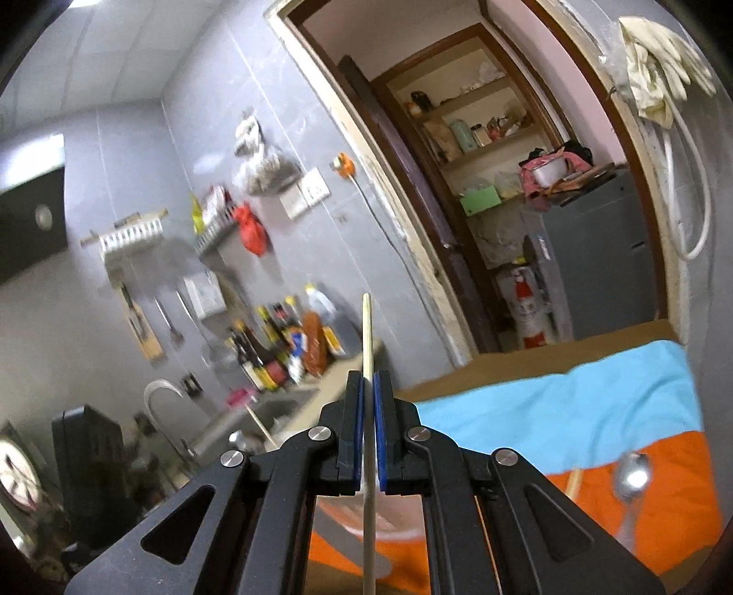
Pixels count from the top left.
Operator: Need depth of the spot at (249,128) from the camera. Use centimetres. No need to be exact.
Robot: 69cm.
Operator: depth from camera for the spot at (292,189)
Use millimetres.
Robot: 779mm.
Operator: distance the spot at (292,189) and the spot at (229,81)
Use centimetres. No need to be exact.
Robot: 56cm.
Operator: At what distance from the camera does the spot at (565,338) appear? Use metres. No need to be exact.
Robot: 1.10m.
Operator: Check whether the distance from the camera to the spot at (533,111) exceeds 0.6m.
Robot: Yes.
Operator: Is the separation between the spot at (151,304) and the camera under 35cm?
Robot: No.
